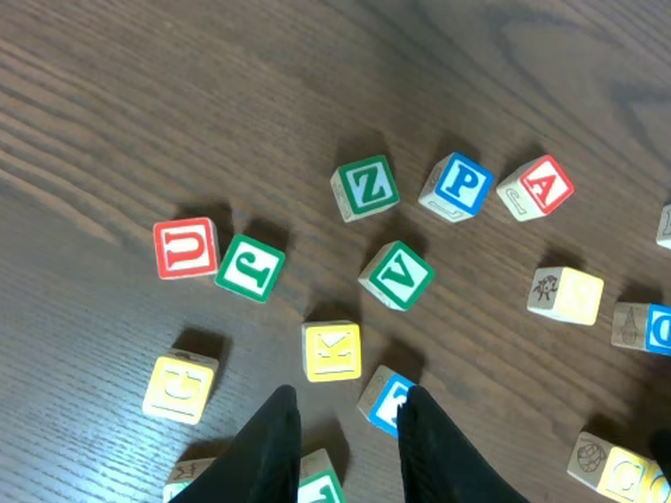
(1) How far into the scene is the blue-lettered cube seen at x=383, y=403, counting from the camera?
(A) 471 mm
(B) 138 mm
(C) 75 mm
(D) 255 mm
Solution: (D)
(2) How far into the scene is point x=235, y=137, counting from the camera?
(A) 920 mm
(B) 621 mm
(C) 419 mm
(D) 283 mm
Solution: (D)
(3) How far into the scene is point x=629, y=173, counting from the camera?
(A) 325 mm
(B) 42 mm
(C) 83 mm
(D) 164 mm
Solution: (A)
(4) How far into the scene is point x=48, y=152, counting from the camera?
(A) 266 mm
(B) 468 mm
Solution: (A)
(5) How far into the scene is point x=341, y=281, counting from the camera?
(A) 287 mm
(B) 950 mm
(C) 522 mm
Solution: (A)
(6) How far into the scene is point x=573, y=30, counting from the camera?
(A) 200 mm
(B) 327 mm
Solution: (B)
